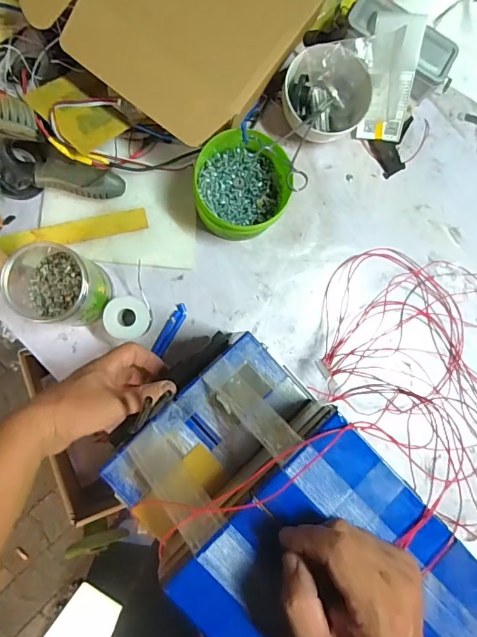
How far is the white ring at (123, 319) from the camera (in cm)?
53.1
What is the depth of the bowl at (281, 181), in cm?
53.6
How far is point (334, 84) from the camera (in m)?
0.533
